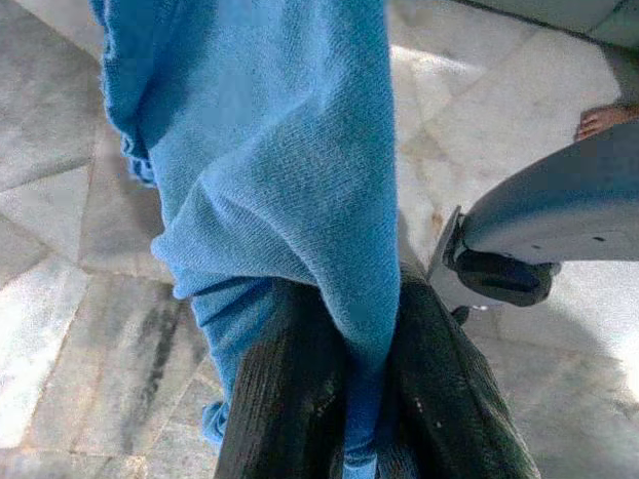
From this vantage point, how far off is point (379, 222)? Maybe 6.1 cm.
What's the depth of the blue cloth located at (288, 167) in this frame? About 6.3 cm from the camera.
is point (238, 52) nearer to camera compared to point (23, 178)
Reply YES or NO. YES
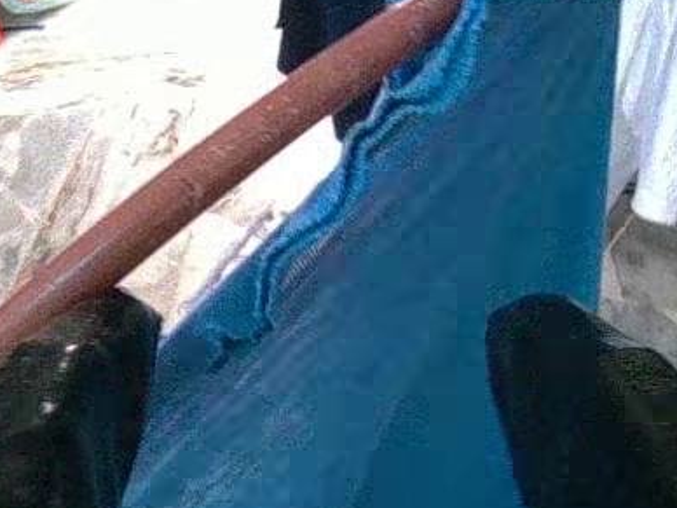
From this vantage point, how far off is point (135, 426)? Maybe 8.1 cm.
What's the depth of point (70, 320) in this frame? About 8.1 cm from the camera.
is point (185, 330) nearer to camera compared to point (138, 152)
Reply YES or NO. YES
